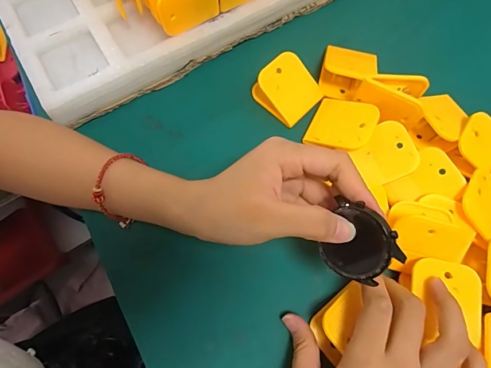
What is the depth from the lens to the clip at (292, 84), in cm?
32.3
